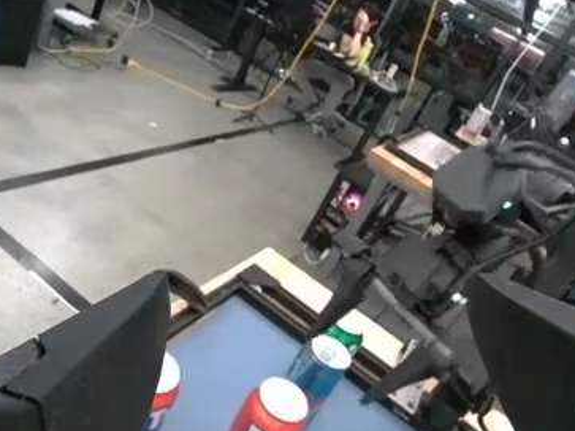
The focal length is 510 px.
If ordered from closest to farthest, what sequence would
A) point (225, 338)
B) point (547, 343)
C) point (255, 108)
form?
point (547, 343) < point (225, 338) < point (255, 108)

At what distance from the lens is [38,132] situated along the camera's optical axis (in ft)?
8.490

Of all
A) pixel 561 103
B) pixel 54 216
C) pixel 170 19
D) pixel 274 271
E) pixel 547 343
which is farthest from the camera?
pixel 170 19

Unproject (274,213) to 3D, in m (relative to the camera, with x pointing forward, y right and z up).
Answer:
(3.056, -0.081, 0.015)

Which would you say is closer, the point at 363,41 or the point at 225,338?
the point at 225,338

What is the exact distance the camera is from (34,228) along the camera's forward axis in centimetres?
199.9

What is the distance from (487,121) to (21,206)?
6.819 feet

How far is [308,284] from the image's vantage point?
3.147 ft

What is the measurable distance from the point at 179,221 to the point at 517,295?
250.2 centimetres

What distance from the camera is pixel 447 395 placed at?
0.739 m

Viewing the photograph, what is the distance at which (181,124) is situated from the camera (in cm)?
351.5

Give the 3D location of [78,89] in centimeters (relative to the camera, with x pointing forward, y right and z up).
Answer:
(325.0, -135.6, 81.5)

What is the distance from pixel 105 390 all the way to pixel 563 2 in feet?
14.273

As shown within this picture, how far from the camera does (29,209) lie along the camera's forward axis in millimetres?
2074

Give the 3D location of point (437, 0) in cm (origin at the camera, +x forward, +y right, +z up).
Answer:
(380.7, 111.5, 160.1)

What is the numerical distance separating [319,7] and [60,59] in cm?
195.0

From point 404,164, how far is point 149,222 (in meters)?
1.196

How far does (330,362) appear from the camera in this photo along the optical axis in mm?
592

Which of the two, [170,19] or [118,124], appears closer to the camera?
[118,124]

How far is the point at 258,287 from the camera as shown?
0.863 m

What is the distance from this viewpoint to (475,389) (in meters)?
0.727

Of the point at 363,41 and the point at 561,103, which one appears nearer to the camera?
the point at 561,103
